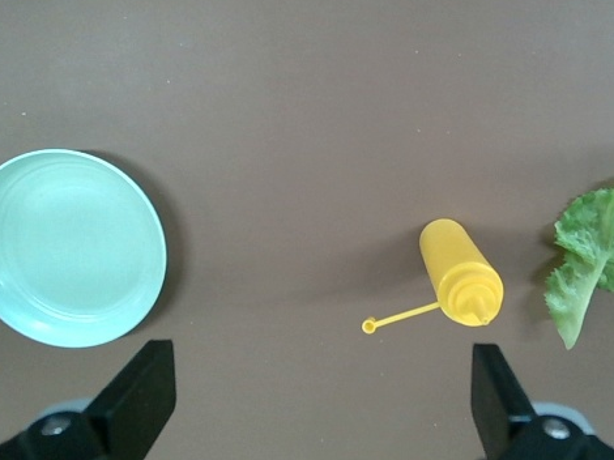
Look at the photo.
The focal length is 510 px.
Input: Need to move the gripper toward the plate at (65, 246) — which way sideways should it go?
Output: Left.
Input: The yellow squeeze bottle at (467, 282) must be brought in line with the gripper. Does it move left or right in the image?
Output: Left.
